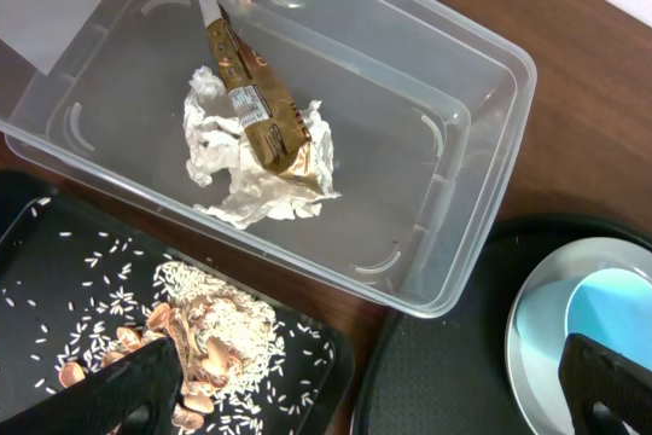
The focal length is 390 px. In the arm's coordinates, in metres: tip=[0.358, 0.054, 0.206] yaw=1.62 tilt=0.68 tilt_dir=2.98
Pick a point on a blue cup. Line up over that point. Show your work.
Blue cup: at (607, 306)
Where the gripper would land: (325, 318)
Offset right in the image ~ 0.202 m
Offset up in the image ~ 0.012 m
Image right, in the arm's axes = (cos(yaw), sin(yaw)) = (cos(1.62), sin(1.62)) = (-0.049, 0.999)
Image up, in the arm's axes = (-sin(yaw), cos(yaw)) = (-0.999, -0.049)
Move = offset right * image right + offset up * image up = 0.202 * (-0.049, 0.999) + 0.012 * (-0.999, -0.049) = (-0.022, 0.201) m
New position = tip + move = (0.358, 0.054) + (-0.022, 0.201) = (0.336, 0.255) m
Distance to move = sqrt((-0.022)**2 + 0.201**2) = 0.202 m
Lined up before moving (within 0.02 m)? 0.202 >= 0.02, so no
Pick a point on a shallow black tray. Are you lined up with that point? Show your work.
Shallow black tray: at (436, 392)
Where the gripper would land: (325, 318)
Offset right in the image ~ 0.088 m
Offset up in the image ~ -0.055 m
Image right, in the arm's axes = (cos(yaw), sin(yaw)) = (cos(1.62), sin(1.62)) = (-0.049, 0.999)
Image up, in the arm's axes = (-sin(yaw), cos(yaw)) = (-0.999, -0.049)
Move = offset right * image right + offset up * image up = 0.088 * (-0.049, 0.999) + (-0.055) * (-0.999, -0.049) = (0.051, 0.091) m
New position = tip + move = (0.358, 0.054) + (0.051, 0.091) = (0.409, 0.145) m
Distance to move = sqrt(0.051**2 + 0.091**2) = 0.104 m
Lined up (within 0.02 m)? 0.104 >= 0.02, so no
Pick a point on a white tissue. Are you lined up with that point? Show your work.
White tissue: at (265, 195)
Where the gripper would land: (325, 318)
Offset right in the image ~ -0.046 m
Offset up in the image ~ 0.083 m
Image right, in the arm's axes = (cos(yaw), sin(yaw)) = (cos(1.62), sin(1.62)) = (-0.049, 0.999)
Image up, in the arm's axes = (-sin(yaw), cos(yaw)) = (-0.999, -0.049)
Move = offset right * image right + offset up * image up = -0.046 * (-0.049, 0.999) + 0.083 * (-0.999, -0.049) = (-0.081, -0.050) m
New position = tip + move = (0.358, 0.054) + (-0.081, -0.050) = (0.277, 0.004) m
Distance to move = sqrt((-0.081)**2 + (-0.050)**2) = 0.095 m
Lined up (within 0.02 m)? 0.095 >= 0.02, so no
